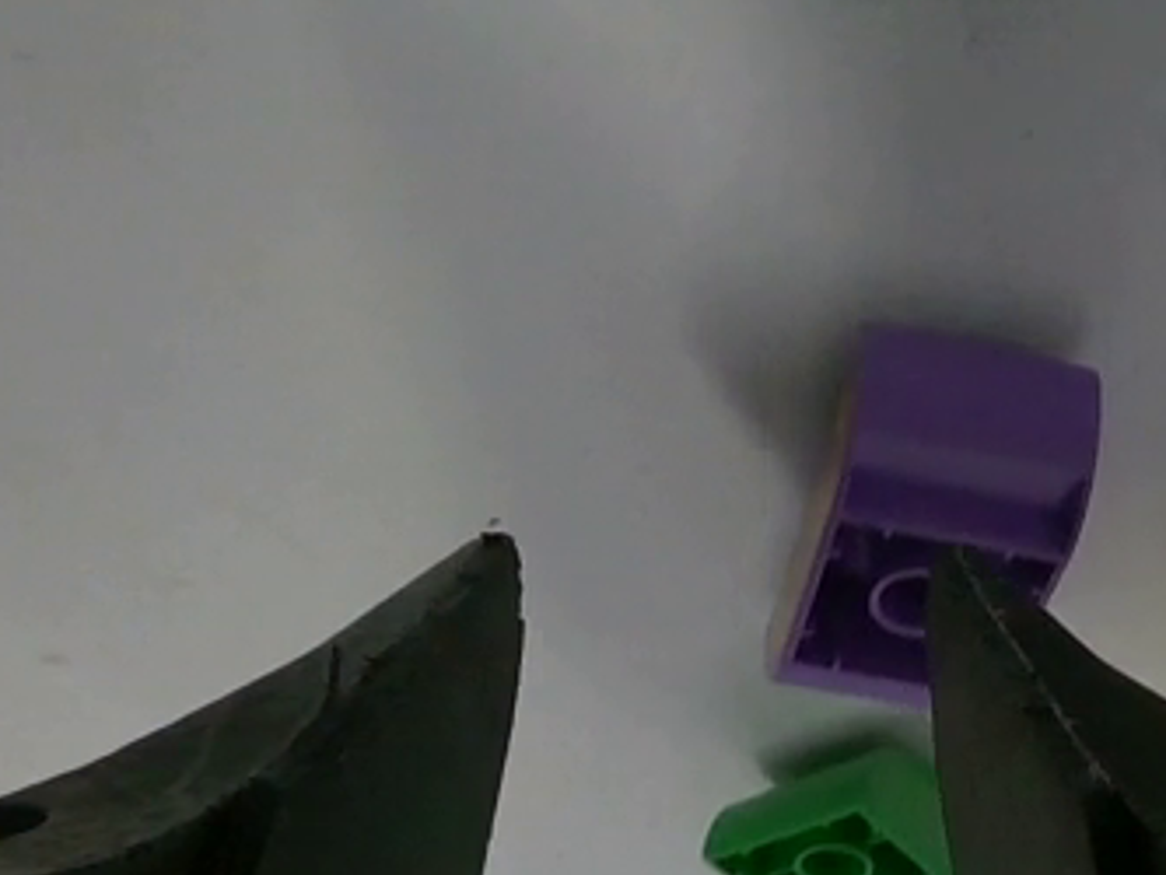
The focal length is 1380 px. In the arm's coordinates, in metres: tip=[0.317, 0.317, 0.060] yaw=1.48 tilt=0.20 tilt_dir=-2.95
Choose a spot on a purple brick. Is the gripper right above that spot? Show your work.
Purple brick: pixel (968, 439)
Where the gripper would land: (747, 337)
Gap right in the image ≈ 0.028 m
Gap up in the image ≈ -0.003 m
Image right, in the arm's axes = (cos(yaw), sin(yaw)) = (cos(1.48), sin(1.48)) = (0.091, 0.996)
Image up, in the arm's axes = (-sin(yaw), cos(yaw)) = (-0.996, 0.091)
Move = gap right × image right + gap up × image up = 0.028 × (0.091, 0.996) + (-0.003) × (-0.996, 0.091) = (0.006, 0.028) m
Goal = tip + move = (0.317, 0.317) + (0.006, 0.028) = (0.323, 0.345) m
Distance to move = √(0.006² + 0.028²) = 0.029 m
Lined up (within 0.02 m)? 0.029 ≥ 0.02, so no
